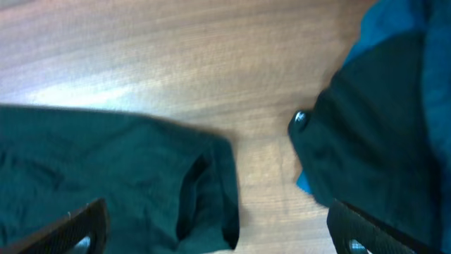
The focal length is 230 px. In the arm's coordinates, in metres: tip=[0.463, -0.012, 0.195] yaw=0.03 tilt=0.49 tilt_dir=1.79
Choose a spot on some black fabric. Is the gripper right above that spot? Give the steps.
Black fabric: pixel (370, 166)
Going straight down, the gripper lands at: (240, 161)
Error right in the picture ≈ 0.147 m
Error up in the picture ≈ -0.001 m
Picture right, in the arm's axes = (cos(yaw), sin(yaw)) = (cos(0.03), sin(0.03)) = (1.000, 0.030)
Picture up, in the arm's axes = (-sin(yaw), cos(yaw)) = (-0.030, 1.000)
Move = error right × picture right + error up × picture up = 0.147 × (1.000, 0.030) + (-0.001) × (-0.030, 1.000) = (0.147, 0.003) m
New position = tip + move = (0.463, -0.012) + (0.147, 0.003) = (0.610, -0.009) m
Distance to move = √(0.147² + 0.003²) = 0.147 m
Lined up (within 0.02 m)? 0.147 ≥ 0.02, so no
